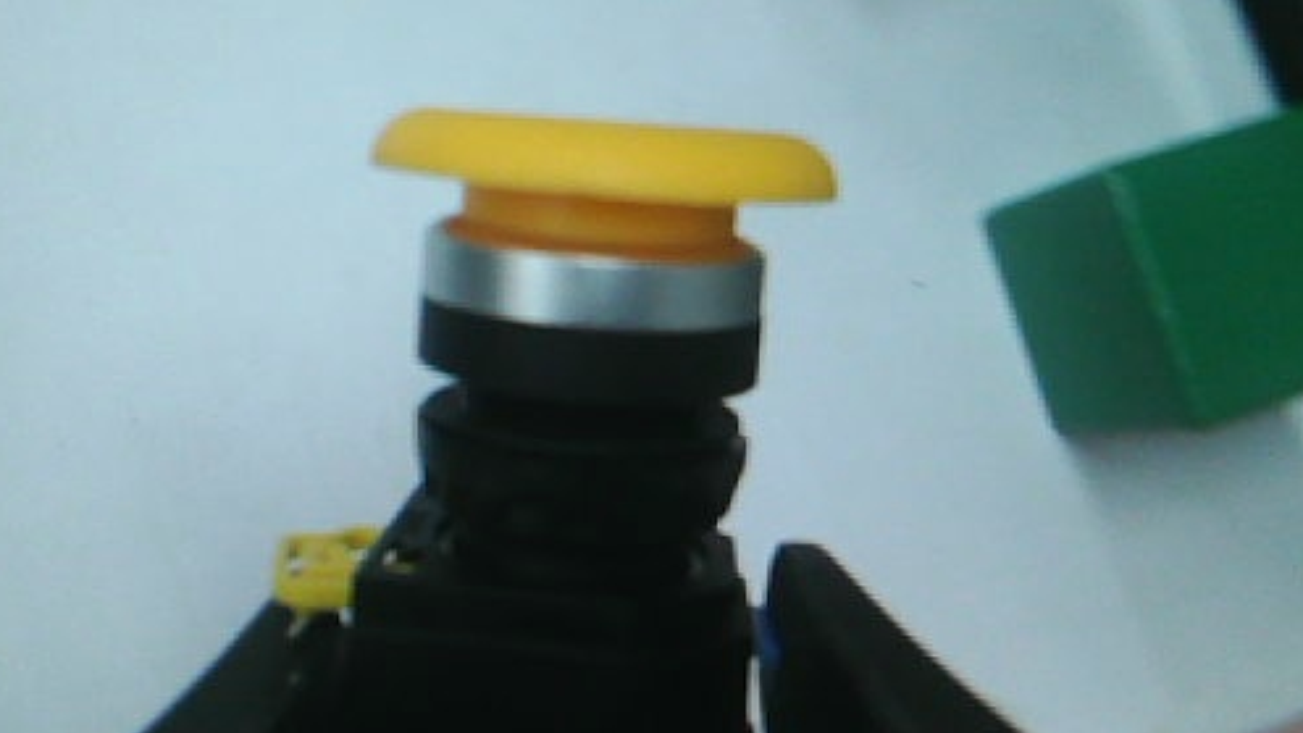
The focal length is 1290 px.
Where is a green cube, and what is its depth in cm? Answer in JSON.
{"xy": [1199, 282], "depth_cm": 23.7}
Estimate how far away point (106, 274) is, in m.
0.255
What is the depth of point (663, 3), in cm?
27.8
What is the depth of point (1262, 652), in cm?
28.5
